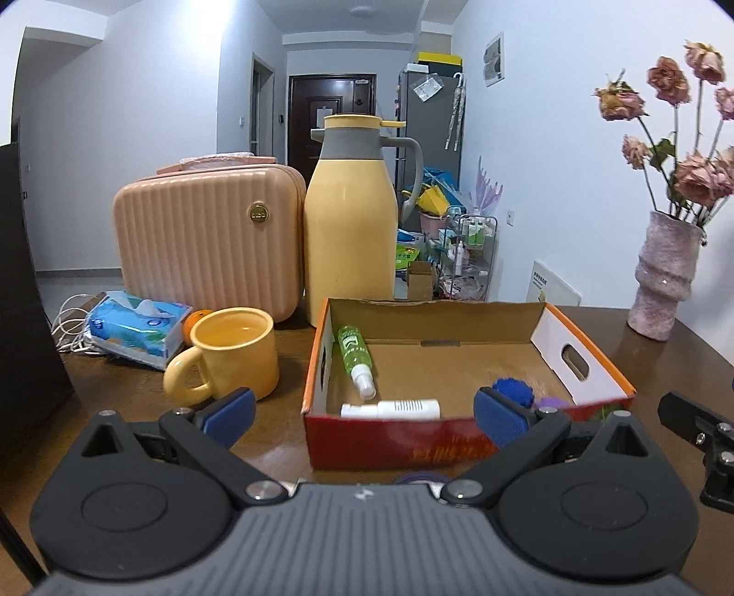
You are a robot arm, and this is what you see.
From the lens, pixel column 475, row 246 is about 192 centimetres away.
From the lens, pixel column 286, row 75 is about 380 centimetres away.
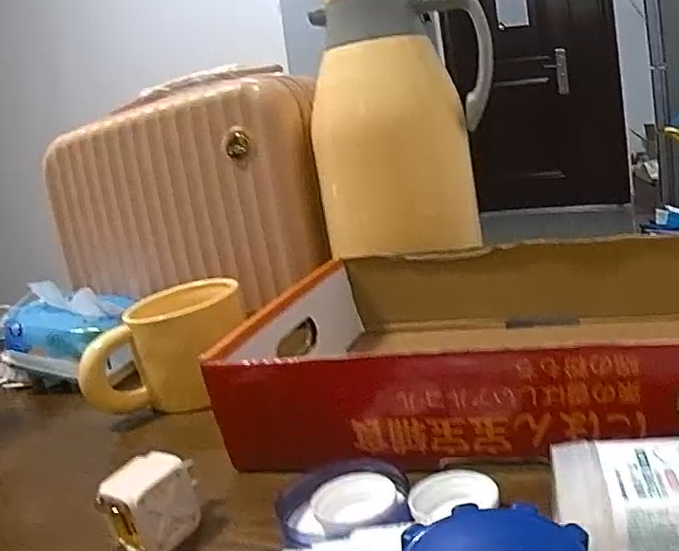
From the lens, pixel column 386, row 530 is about 28 centimetres away.
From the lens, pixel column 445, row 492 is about 32 centimetres away.
